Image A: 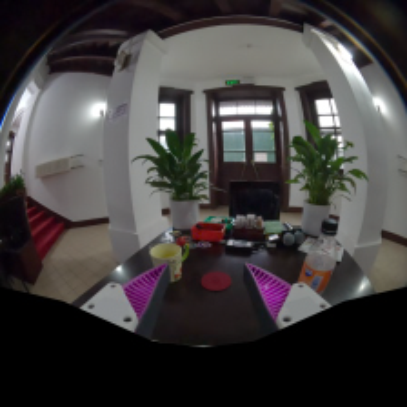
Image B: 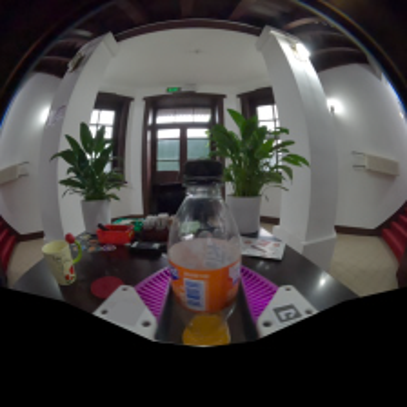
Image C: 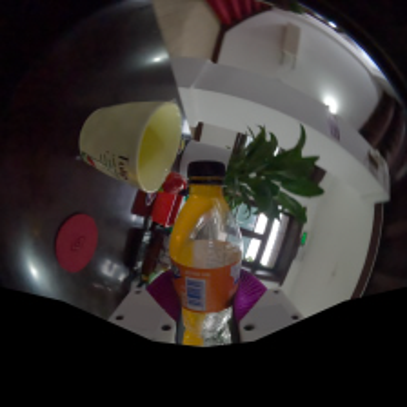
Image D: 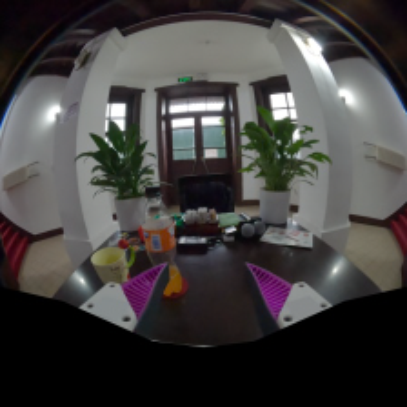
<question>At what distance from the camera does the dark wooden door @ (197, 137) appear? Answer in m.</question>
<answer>Approx. 3.60 m.</answer>
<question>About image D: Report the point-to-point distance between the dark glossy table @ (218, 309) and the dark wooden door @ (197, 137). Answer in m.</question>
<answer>Approx. 3.79 m.</answer>
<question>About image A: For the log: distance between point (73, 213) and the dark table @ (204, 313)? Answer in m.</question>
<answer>Approx. 3.65 m.</answer>
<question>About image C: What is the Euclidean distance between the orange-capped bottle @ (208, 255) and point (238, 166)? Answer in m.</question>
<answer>Approx. 0.47 m.</answer>
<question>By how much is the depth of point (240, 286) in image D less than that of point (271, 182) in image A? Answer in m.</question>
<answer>0.89 m.</answer>
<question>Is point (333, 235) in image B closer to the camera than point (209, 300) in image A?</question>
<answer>No.</answer>
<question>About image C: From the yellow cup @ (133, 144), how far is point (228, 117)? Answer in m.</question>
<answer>Approx. 1.34 m.</answer>
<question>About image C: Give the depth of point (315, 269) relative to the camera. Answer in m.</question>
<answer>Approx. 2.46 m.</answer>
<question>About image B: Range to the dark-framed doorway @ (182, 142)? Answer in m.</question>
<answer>Approx. 3.64 m.</answer>
